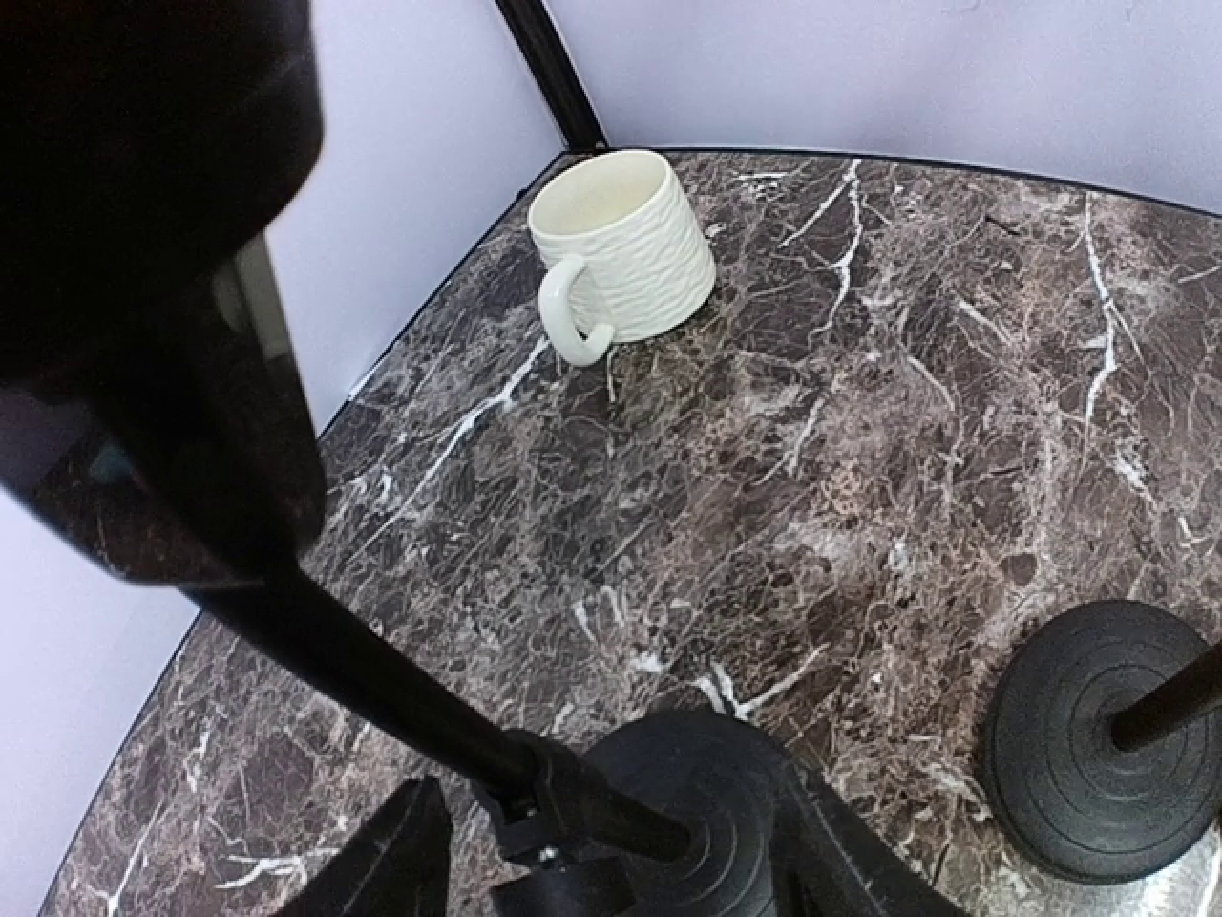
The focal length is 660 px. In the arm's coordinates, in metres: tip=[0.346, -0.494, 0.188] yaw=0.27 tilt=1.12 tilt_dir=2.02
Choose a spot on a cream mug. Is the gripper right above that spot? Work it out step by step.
Cream mug: at (617, 237)
Going straight down, the gripper lands at: (764, 854)
Gap right in the image ≈ -0.020 m
Gap up in the image ≈ 0.292 m
Image right, in the arm's axes = (cos(yaw), sin(yaw)) = (cos(0.27), sin(0.27)) = (0.964, 0.267)
Image up, in the arm's axes = (-sin(yaw), cos(yaw)) = (-0.267, 0.964)
Move = gap right * image right + gap up * image up = -0.020 * (0.964, 0.267) + 0.292 * (-0.267, 0.964) = (-0.097, 0.276) m
Target = tip + move = (0.346, -0.494) + (-0.097, 0.276) = (0.249, -0.218) m
Distance to move = sqrt((-0.097)^2 + 0.276^2) = 0.293 m
Lined up (within 0.02 m)? 0.293 >= 0.02, so no
